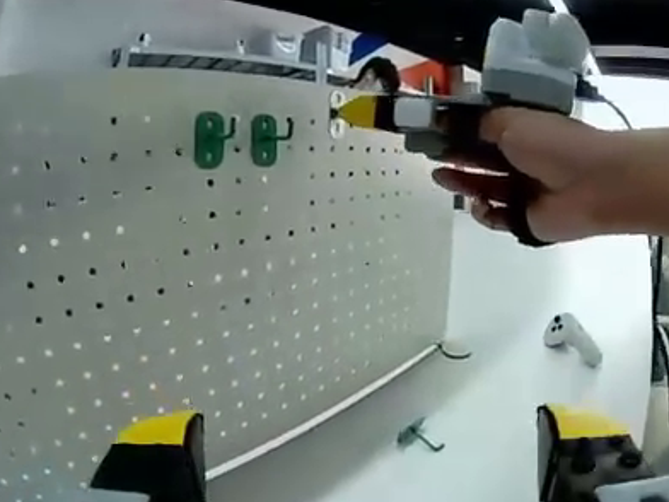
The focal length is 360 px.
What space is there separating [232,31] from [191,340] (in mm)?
3034

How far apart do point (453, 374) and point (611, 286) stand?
0.634 m

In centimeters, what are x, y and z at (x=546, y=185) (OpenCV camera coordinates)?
(13.0, -4.1, 19.2)

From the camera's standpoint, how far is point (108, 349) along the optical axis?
231 mm

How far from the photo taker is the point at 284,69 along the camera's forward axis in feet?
8.454

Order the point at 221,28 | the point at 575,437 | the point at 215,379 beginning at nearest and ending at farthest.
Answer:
the point at 575,437 → the point at 215,379 → the point at 221,28

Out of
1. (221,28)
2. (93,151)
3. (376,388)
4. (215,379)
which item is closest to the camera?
(93,151)

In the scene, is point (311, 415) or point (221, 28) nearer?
point (311, 415)

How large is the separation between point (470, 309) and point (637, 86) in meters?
5.622

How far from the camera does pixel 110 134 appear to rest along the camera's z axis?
0.209m

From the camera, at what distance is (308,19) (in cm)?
294.8

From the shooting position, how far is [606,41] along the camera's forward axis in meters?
3.137

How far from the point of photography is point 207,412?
298 millimetres

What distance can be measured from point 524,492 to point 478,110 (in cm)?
34.2

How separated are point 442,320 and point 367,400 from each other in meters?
0.199

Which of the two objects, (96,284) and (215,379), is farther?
(215,379)

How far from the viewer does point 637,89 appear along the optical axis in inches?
138.36

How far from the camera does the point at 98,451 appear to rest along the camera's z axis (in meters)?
0.224

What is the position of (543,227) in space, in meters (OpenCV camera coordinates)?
(0.134, -0.015, 0.205)

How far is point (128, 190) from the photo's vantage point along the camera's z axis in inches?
8.97

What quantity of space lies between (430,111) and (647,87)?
19.583 feet

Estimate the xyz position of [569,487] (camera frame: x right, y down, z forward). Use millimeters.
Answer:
(54, 57, 58)

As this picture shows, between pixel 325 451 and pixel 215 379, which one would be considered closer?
pixel 215 379
